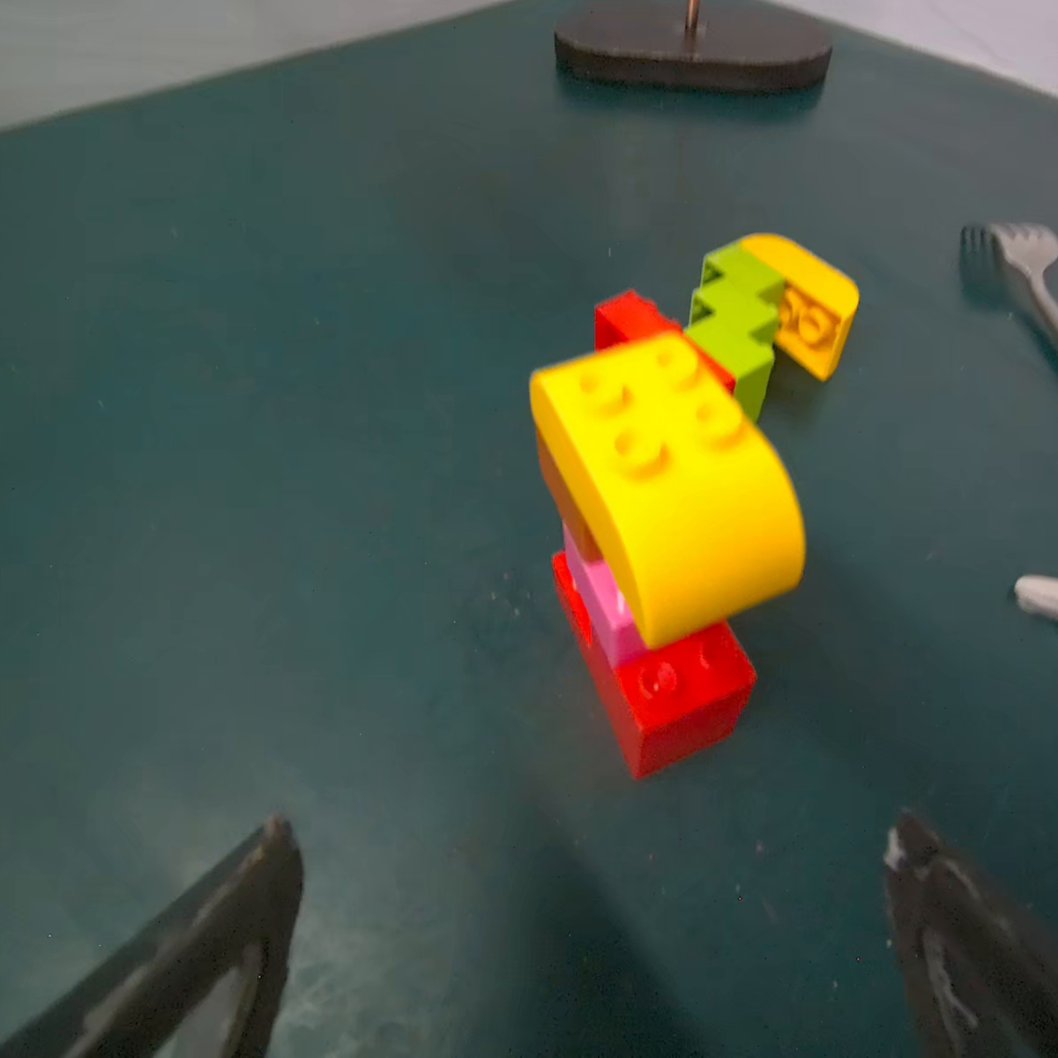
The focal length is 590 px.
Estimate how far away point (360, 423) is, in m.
0.254
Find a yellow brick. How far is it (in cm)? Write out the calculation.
Pixel: (674, 475)
Endpoints: (613, 353), (742, 610)
Span in pixels = sqrt((742 - 613)^2 + (610 - 353)^2) = 288 px
Real span ≈ 5.8 cm
Distance = focal length * real span / span in pixels = 590 * 5.8 / 288 = 11.9 cm
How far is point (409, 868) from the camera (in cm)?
15.6
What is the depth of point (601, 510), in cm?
11.3
